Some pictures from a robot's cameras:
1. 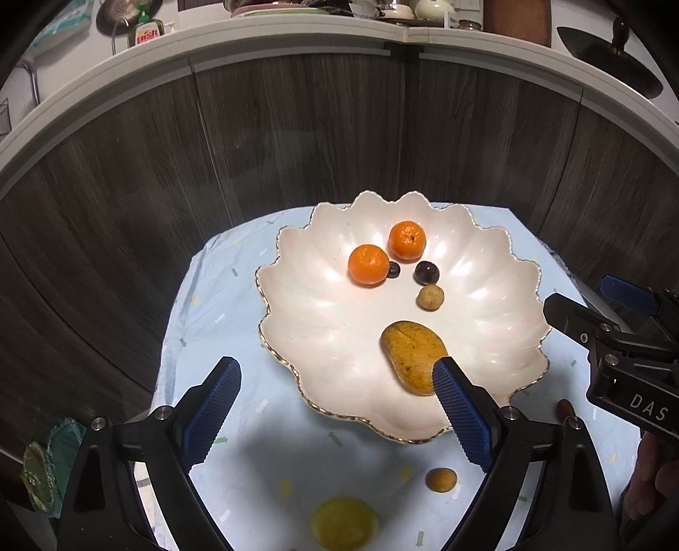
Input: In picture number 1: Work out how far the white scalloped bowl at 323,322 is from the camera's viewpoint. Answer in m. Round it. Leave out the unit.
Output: 0.26
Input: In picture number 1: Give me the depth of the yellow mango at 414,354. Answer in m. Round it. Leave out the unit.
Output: 0.20
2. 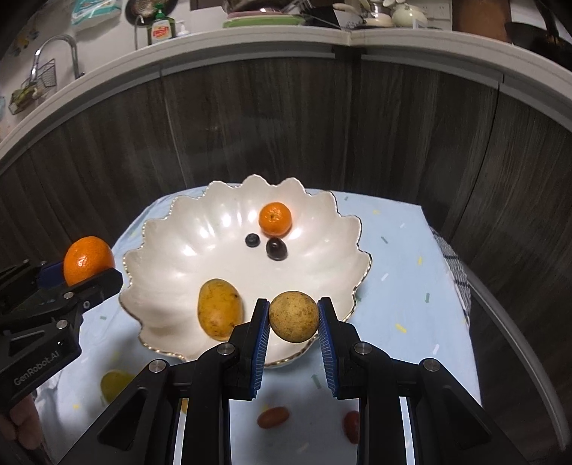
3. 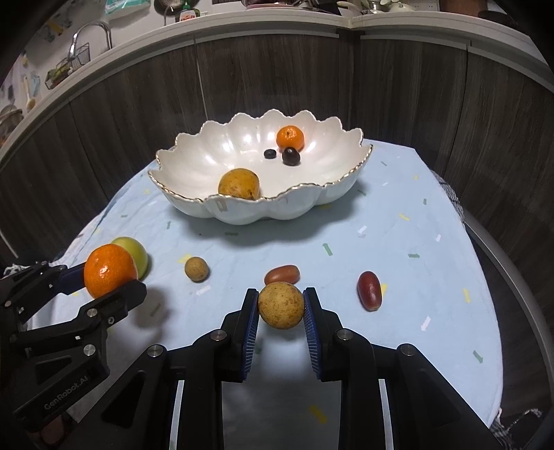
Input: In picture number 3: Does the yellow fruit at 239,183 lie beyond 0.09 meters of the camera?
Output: Yes.
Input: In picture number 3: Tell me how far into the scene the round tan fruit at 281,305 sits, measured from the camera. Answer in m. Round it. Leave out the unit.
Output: 0.10
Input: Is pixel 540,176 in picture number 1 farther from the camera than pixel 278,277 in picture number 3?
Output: Yes.
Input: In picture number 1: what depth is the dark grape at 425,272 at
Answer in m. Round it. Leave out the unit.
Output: 0.28
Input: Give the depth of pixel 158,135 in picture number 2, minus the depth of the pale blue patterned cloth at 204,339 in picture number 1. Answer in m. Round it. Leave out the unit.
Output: 0.16
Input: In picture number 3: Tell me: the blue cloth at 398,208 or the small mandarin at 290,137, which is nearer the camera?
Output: blue cloth
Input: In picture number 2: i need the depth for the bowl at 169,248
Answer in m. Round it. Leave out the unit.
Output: 0.30
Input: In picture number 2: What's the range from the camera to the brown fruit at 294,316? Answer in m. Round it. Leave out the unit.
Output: 0.10
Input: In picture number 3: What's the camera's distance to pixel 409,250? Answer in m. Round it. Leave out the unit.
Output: 0.19
